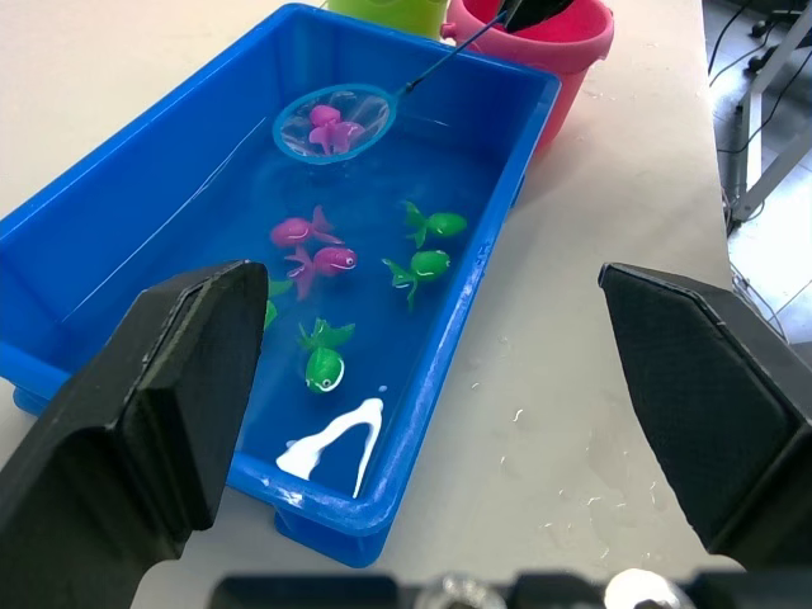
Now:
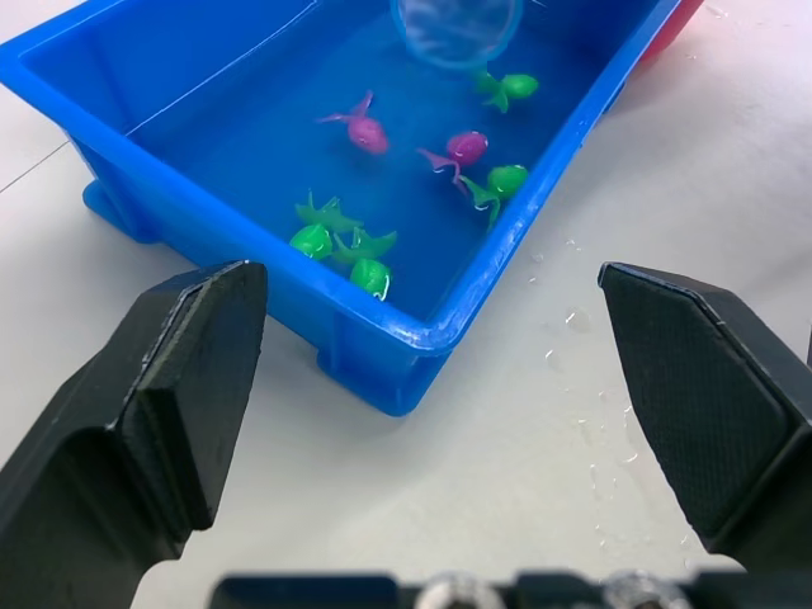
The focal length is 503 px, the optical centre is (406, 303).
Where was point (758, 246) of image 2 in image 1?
hidden
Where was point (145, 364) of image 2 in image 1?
on the gripper
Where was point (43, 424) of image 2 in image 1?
on the gripper
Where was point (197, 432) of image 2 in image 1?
on the gripper
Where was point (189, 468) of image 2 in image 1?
on the gripper
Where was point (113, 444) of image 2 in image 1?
on the gripper
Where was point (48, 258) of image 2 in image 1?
out of view
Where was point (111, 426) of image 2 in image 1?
on the gripper
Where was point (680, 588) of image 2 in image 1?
on the gripper
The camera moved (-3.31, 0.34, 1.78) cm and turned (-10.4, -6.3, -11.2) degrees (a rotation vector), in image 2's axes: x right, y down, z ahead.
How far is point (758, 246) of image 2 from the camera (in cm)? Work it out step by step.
Same point in image 1: hidden, so can't triangulate
Depth by eye ≈ 27.7 cm
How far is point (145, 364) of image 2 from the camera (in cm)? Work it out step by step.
Same point in image 1: it moves with the camera, so can't triangulate
Depth by eye ≈ 5.9 cm
